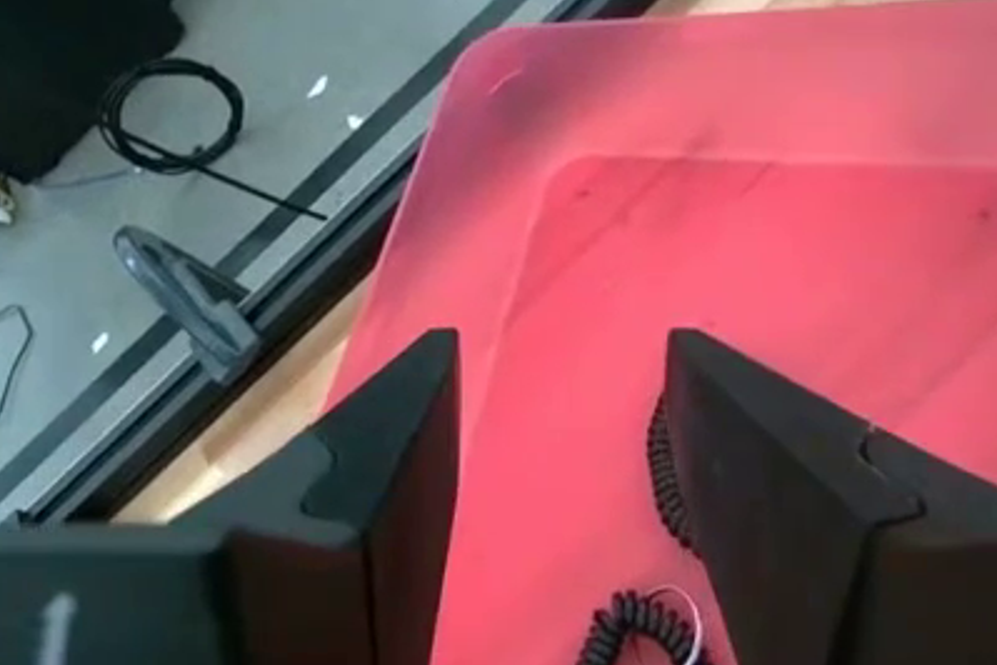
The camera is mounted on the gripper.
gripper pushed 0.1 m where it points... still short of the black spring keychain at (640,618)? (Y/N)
N.
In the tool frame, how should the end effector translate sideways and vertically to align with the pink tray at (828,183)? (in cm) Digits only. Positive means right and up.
[10.2, -2.3]
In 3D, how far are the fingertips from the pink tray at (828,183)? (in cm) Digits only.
19.5
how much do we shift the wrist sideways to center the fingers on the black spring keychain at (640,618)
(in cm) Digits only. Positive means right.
3.2
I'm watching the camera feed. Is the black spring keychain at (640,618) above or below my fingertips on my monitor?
Below.
